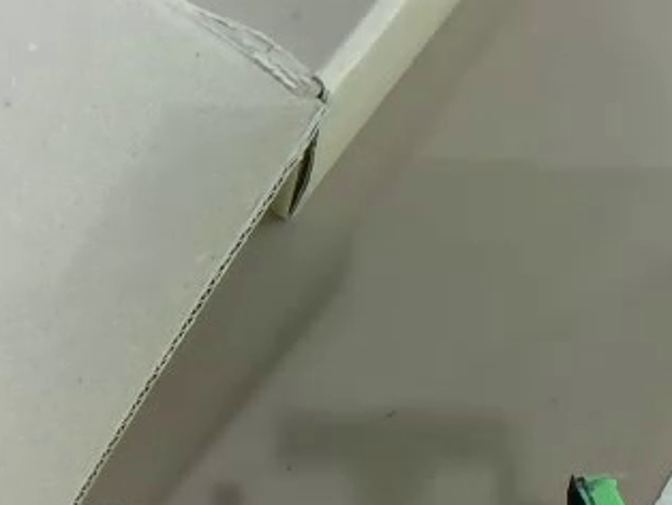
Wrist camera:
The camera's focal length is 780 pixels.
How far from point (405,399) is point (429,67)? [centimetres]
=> Looks like 11.5 centimetres.
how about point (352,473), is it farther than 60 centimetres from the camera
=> nope
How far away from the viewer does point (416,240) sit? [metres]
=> Point (416,240) sits about 0.259 metres away.
